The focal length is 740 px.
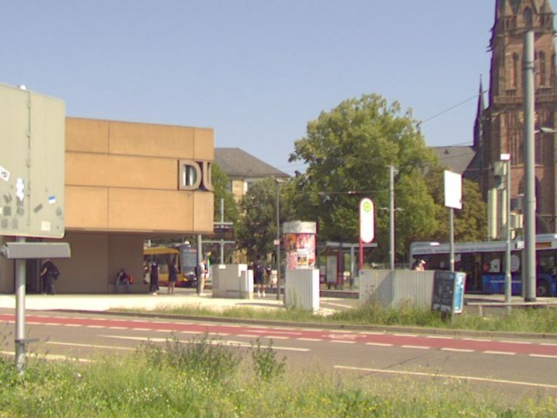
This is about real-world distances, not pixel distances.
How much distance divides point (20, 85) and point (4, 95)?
1.18ft

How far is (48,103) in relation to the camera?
831cm

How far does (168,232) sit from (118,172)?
3.42m

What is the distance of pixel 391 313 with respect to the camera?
59.3 feet

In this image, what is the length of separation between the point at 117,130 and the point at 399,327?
1894 centimetres

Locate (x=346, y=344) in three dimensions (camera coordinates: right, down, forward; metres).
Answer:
(1.21, 2.43, 14.10)

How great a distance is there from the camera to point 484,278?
4016 centimetres

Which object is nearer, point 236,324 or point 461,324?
point 461,324

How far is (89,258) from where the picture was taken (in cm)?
3454

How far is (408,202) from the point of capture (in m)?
80.9

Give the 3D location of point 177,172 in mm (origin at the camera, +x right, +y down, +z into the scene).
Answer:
(-4570, -1628, 33338)

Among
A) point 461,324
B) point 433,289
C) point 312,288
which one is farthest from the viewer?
point 312,288

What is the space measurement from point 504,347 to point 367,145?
67.7m

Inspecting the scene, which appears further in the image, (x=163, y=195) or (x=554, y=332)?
(x=163, y=195)

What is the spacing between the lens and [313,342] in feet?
46.8

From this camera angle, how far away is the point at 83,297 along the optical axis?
33.1 meters

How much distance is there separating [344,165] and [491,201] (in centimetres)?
5956

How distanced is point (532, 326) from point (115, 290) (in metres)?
21.9

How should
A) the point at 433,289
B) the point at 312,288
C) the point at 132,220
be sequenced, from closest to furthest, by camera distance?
the point at 433,289 → the point at 312,288 → the point at 132,220

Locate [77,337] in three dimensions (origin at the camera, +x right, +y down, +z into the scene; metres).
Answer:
(-4.28, 2.63, 15.30)

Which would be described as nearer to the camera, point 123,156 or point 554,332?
point 554,332

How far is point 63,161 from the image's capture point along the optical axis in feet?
27.9

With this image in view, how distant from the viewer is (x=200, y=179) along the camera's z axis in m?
33.9
